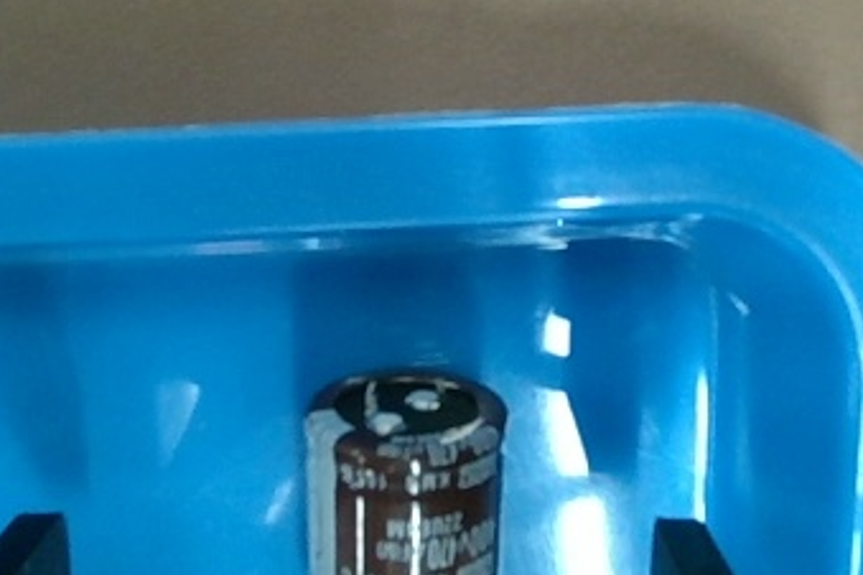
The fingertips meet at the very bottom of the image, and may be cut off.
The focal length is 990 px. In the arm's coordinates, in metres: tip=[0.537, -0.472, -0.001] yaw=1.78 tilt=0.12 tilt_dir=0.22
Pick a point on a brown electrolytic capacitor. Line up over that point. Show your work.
Brown electrolytic capacitor: at (416, 545)
Spot straight below the gripper: (361, 571)
Gap right in the image ≈ 0.010 m
Gap up in the image ≈ 0.020 m
Image right, in the arm's axes = (cos(yaw), sin(yaw)) = (cos(1.78), sin(1.78)) = (-0.208, 0.978)
Image up, in the arm's axes = (-sin(yaw), cos(yaw)) = (-0.978, -0.208)
Move = gap right × image right + gap up × image up = 0.010 × (-0.208, 0.978) + 0.020 × (-0.978, -0.208) = (-0.022, 0.006) m
New position = tip + move = (0.537, -0.472) + (-0.022, 0.006) = (0.515, -0.466) m
Distance to move = √((-0.022)² + 0.006²) = 0.023 m
Lined up before moving (within 0.02 m)? 0.023 ≥ 0.02, so no
